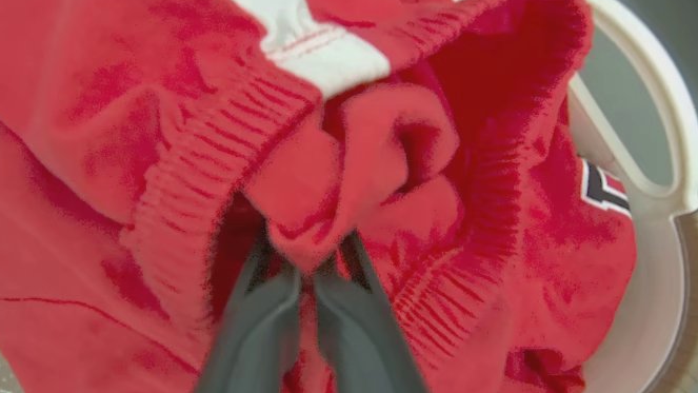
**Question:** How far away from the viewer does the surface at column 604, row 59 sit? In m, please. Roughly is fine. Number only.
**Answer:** 0.38

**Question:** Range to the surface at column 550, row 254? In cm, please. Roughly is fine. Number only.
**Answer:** 21

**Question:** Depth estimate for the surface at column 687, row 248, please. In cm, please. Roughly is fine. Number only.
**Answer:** 21

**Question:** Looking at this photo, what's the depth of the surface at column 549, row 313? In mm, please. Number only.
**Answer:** 208

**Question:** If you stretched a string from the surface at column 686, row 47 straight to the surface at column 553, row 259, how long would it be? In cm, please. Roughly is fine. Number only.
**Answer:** 29

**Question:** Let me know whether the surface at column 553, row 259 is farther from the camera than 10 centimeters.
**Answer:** Yes

